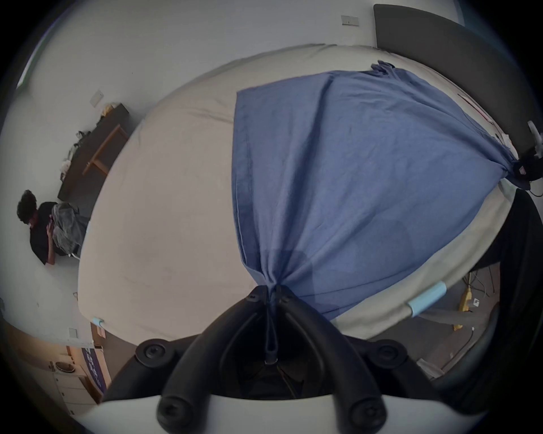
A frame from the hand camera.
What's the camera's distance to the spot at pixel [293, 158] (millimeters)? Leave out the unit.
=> 194
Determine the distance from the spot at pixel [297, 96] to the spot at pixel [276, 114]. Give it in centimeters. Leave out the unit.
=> 7.9
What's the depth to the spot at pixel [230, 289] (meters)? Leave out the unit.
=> 0.154
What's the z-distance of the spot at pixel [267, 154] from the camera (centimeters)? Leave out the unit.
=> 22.1
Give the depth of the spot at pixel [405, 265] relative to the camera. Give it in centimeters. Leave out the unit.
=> 11.8
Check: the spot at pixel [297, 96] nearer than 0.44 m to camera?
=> Yep.
